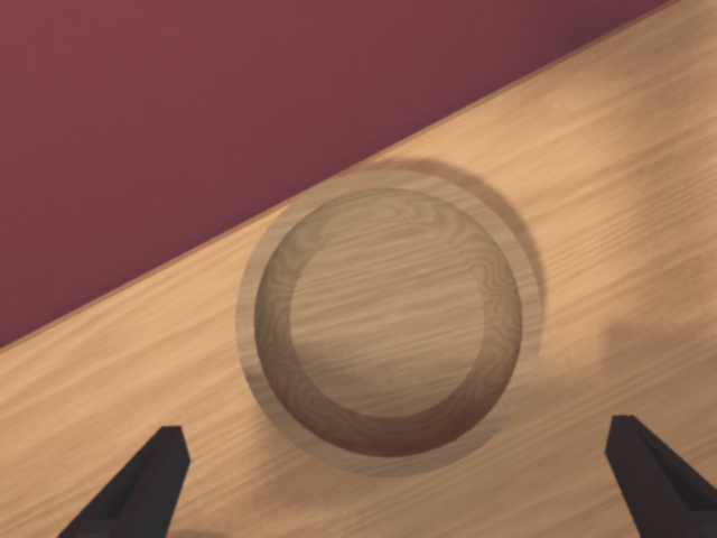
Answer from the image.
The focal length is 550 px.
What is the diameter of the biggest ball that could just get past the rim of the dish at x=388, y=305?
roughly 2.7 inches
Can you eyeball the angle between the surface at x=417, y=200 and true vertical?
roughly 20 deg
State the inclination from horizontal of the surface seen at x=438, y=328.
roughly 0 deg
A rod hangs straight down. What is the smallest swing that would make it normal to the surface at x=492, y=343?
roughly 55 deg
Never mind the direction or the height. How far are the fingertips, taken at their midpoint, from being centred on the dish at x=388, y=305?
roughly 1.0 inches
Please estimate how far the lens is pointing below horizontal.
roughly 85 deg
